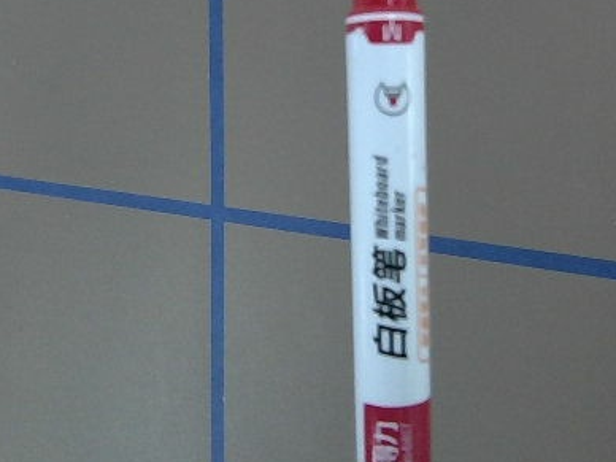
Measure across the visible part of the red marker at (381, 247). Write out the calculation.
Real size ≈ 1.4 cm
Opposite edges: (351, 248), (427, 247)
Apparent size = √((427 − 351)² + (248 − 247)²) = 76 px
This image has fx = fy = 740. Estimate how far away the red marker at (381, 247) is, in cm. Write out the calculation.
Distance = focal length × real size / apparent size = 740 × 1.4 / 76 = 13.6 cm
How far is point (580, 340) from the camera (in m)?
0.40
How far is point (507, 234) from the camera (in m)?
0.41
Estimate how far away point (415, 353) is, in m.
0.14
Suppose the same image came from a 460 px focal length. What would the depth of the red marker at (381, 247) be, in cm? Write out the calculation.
Distance = focal length × real size / apparent size = 460 × 1.4 / 76 = 8.5 cm
